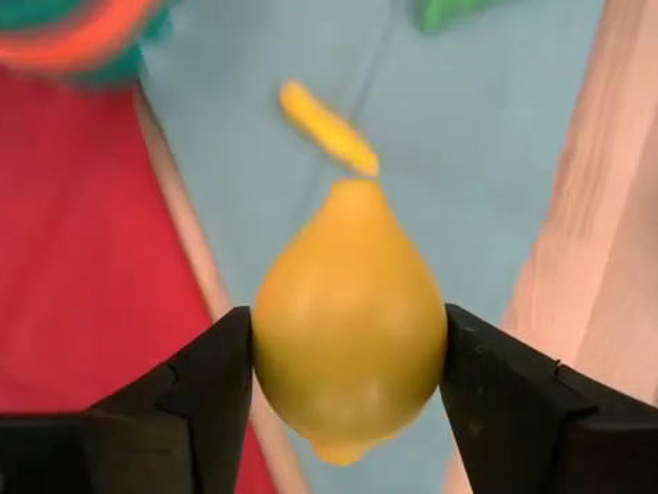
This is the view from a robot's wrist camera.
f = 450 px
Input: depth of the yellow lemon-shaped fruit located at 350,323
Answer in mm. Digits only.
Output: 88
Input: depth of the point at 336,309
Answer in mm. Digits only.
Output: 89
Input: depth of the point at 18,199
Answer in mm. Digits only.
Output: 218
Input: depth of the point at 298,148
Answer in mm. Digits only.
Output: 234
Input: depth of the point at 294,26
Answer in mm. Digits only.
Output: 245
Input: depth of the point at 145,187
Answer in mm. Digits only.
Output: 223
